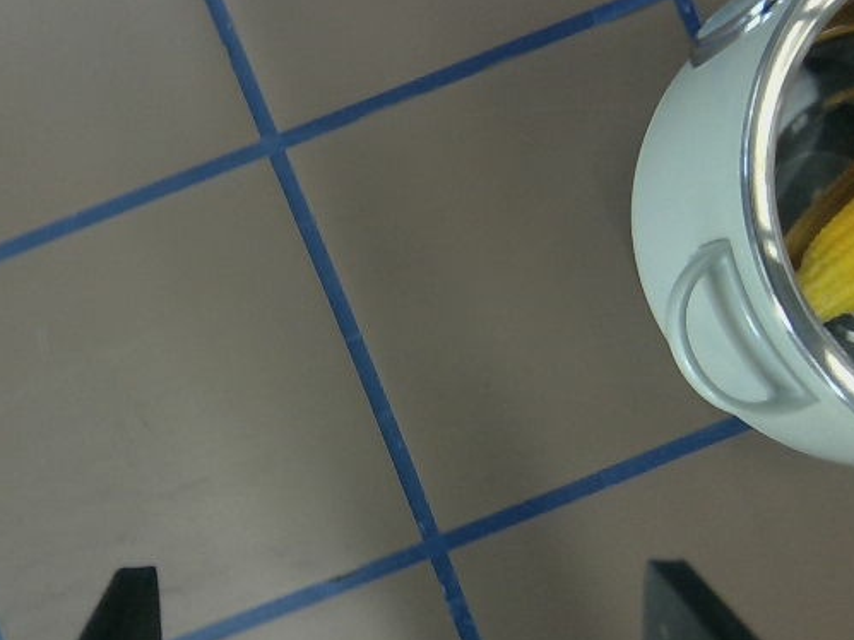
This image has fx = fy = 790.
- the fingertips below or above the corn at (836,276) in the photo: below
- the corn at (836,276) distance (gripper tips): 29.1 cm
